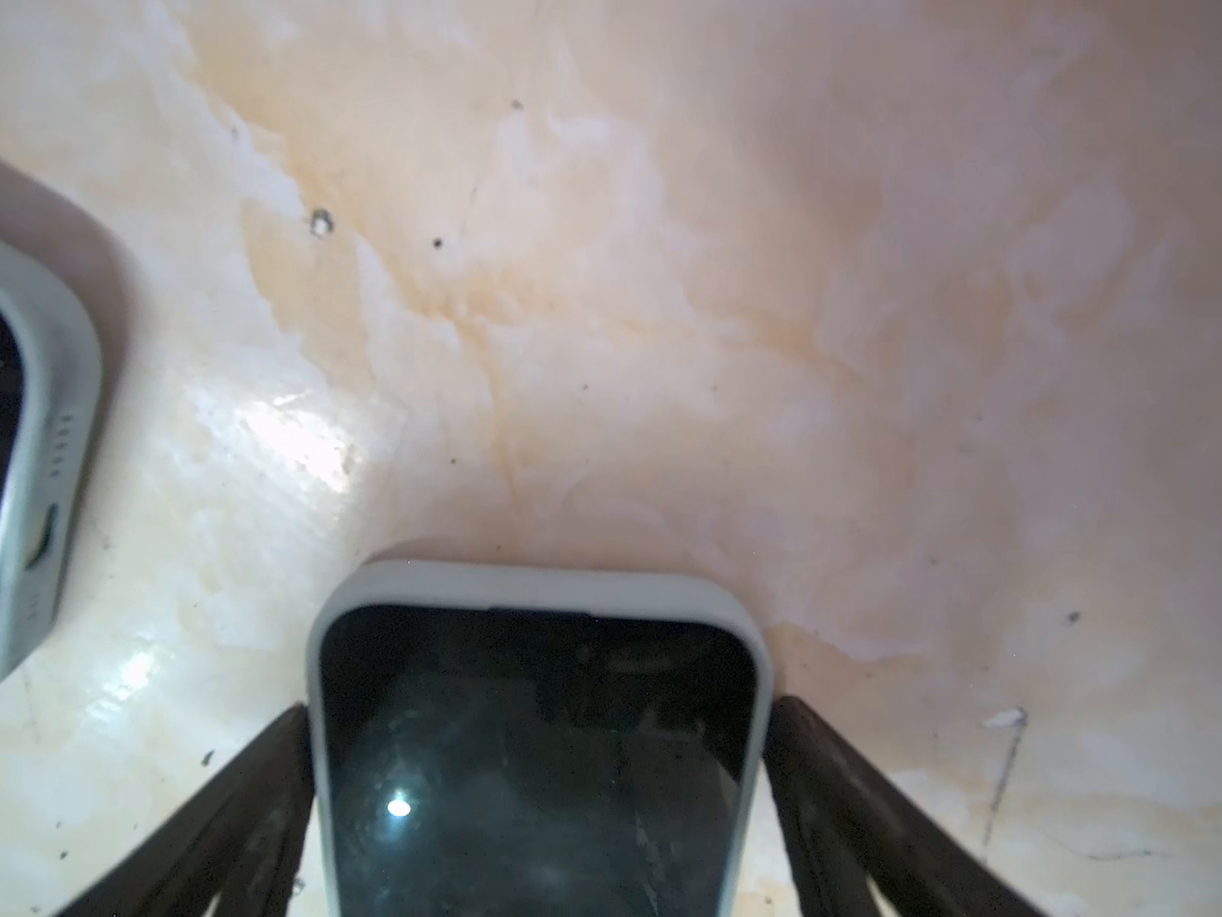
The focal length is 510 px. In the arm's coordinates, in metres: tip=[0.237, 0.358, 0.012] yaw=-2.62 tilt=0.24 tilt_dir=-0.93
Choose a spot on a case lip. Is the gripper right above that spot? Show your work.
Case lip: pixel (654, 597)
Going straight down, the gripper lands at: (545, 734)
Offset right in the image ≈ 0.017 m
Offset up in the image ≈ 0.030 m
Image right, in the arm's axes = (cos(yaw), sin(yaw)) = (cos(-2.62), sin(-2.62)) = (-0.867, -0.498)
Image up, in the arm's axes = (-sin(yaw), cos(yaw)) = (0.498, -0.867)
Move = offset right × image right + offset up × image up = 0.017 × (-0.867, -0.498) + 0.030 × (0.498, -0.867) = (0.000, -0.034) m
New position = tip + move = (0.237, 0.358) + (0.000, -0.034) = (0.237, 0.324) m
Distance to move = √(0.000² + (-0.034)²) = 0.034 m
Lined up (within 0.02 m)? 0.034 ≥ 0.02, so no
